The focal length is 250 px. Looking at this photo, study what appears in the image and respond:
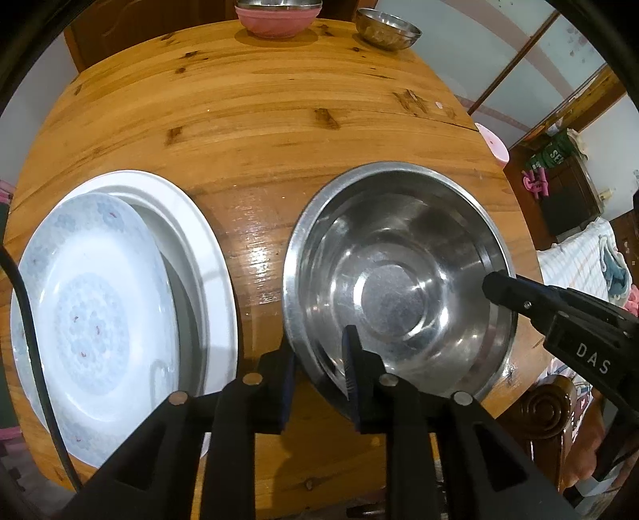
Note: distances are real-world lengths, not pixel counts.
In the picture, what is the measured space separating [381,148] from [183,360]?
0.740 ft

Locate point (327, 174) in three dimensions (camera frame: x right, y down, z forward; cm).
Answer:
(0.8, -7.6, 18.1)

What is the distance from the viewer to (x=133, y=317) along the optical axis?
0.12 m

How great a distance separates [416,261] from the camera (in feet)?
0.54

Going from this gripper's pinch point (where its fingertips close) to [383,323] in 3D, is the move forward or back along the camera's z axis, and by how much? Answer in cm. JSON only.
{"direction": "forward", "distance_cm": 2.5}

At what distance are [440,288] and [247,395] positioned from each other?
0.15 metres

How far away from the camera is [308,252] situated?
124mm

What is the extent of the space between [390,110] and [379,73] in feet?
0.29

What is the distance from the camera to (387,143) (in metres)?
0.20

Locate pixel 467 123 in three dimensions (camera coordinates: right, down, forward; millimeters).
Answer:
(210, -209, 251)

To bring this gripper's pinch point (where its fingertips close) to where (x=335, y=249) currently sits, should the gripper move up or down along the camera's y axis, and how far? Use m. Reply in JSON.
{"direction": "up", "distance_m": 0.049}

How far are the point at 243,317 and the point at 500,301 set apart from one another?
165 millimetres

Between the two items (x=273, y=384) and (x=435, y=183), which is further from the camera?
(x=435, y=183)

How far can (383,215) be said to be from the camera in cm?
15.4

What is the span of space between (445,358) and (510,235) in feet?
0.58

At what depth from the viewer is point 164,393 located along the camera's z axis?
113mm

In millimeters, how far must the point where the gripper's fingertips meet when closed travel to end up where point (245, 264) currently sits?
66

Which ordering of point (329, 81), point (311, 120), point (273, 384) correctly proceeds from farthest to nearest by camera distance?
point (329, 81) > point (311, 120) > point (273, 384)

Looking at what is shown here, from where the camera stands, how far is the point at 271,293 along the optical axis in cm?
15.3

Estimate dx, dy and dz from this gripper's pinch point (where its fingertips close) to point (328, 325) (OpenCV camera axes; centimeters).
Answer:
(0.6, -0.4, 1.0)

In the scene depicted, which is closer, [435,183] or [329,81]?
[435,183]

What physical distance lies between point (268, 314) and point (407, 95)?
29.8cm

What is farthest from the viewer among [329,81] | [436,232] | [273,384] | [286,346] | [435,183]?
[329,81]

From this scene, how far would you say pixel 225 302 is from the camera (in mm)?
127

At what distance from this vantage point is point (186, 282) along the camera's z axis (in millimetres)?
131

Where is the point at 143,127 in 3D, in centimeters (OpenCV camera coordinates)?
(-16.9, -14.0, 16.3)

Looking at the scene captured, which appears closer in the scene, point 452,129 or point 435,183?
point 435,183
